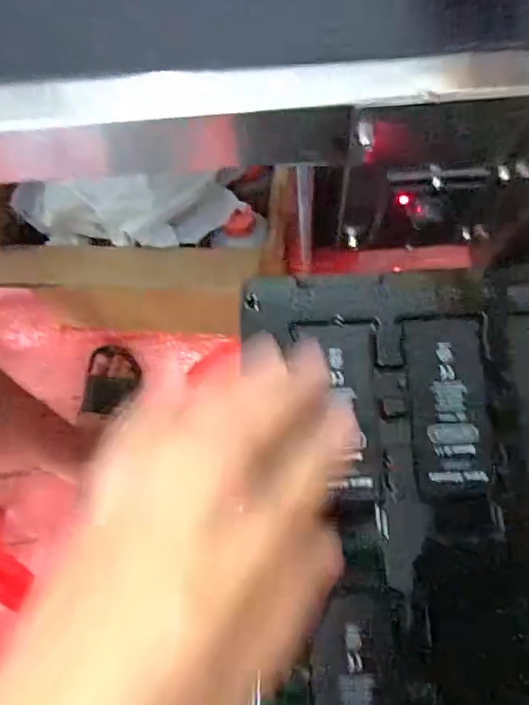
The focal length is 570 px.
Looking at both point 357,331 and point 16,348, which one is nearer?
point 357,331

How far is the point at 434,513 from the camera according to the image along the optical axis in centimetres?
30.3

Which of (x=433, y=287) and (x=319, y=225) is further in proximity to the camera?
(x=319, y=225)

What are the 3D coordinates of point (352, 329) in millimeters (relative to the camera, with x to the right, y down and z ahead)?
(53, -14, 328)

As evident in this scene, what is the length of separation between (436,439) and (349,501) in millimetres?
59

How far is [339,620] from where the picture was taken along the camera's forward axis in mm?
294

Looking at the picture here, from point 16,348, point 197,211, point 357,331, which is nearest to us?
point 357,331

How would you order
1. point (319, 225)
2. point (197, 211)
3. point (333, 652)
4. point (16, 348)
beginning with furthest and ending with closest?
point (16, 348) → point (197, 211) → point (319, 225) → point (333, 652)

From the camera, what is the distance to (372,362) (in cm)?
32.3

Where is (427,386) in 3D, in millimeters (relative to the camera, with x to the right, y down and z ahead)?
(94, 19, 318)

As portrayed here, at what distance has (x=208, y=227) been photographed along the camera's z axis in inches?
29.70

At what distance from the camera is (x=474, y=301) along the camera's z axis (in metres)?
0.33

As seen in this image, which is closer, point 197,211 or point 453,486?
point 453,486

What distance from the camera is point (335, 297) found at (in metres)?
0.33

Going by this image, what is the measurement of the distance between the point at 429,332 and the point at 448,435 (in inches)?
2.38

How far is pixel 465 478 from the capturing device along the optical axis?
0.30 metres

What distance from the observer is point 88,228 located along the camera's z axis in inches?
29.33

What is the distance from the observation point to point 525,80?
0.35 meters

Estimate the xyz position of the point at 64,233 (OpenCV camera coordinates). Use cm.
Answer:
(-26.0, -15.7, 75.5)

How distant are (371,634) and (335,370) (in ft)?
0.46

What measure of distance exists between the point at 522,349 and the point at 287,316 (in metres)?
0.14

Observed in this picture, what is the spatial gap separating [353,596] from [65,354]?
2.572 ft

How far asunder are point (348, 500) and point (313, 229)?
0.642 feet
